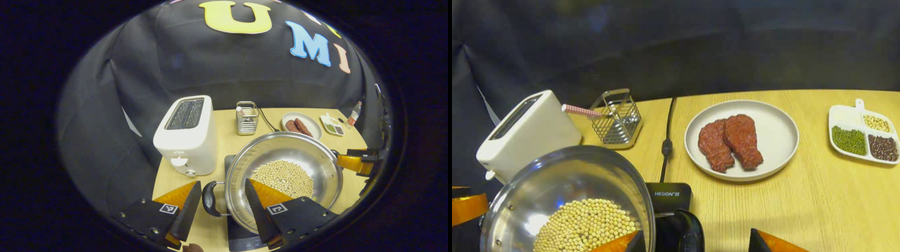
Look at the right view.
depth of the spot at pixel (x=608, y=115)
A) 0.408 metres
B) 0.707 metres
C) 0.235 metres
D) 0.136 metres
A

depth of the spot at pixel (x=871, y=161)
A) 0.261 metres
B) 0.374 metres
A

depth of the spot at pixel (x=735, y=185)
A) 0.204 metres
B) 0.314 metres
B

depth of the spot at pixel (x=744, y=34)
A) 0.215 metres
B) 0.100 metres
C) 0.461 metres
C

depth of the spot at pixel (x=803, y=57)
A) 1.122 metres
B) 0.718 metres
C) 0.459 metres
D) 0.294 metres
C

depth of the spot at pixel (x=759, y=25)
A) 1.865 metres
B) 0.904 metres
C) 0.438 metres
C

